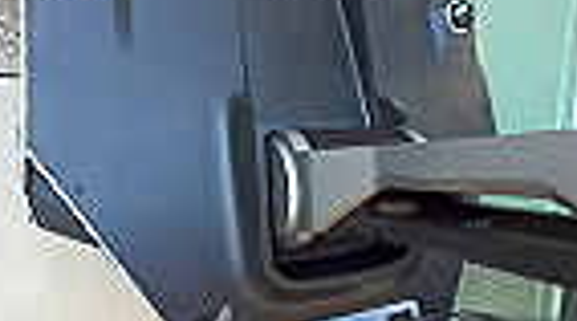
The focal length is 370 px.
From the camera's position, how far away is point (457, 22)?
0.58 m

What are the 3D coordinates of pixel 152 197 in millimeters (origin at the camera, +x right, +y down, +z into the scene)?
(-137, 37, 369)

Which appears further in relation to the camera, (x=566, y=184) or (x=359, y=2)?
(x=359, y=2)

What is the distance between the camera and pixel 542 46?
0.88 meters

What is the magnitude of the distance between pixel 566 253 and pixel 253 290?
0.933 feet

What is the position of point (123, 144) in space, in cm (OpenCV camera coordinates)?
(-16.6, -1.6, 36.7)

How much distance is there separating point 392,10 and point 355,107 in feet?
0.53

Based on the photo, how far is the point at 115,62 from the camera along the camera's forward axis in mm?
375

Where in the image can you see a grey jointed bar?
(481, 160)

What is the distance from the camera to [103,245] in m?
0.35

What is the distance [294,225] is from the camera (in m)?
0.35

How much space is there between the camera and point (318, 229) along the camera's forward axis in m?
0.33

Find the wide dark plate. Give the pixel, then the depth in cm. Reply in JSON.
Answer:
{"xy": [152, 119], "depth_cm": 38.1}

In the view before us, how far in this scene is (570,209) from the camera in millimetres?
167

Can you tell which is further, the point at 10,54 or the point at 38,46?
the point at 10,54

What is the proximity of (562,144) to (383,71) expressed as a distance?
372mm

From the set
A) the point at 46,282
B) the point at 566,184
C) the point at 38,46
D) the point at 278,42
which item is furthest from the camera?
the point at 46,282

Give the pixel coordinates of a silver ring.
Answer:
(290, 188)

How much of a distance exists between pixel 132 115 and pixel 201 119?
70 mm

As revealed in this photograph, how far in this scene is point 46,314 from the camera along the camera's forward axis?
603mm
